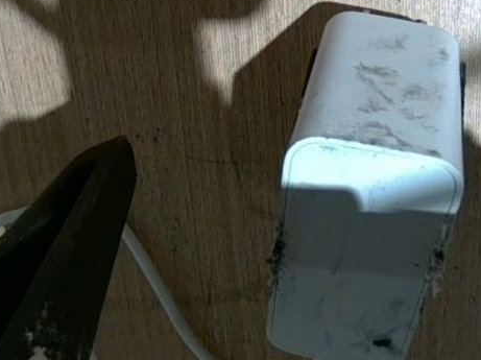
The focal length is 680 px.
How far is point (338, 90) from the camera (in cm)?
11.1
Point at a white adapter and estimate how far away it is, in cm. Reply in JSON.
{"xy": [374, 160], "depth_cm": 10.1}
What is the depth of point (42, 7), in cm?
15.3
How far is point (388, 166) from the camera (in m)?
0.101
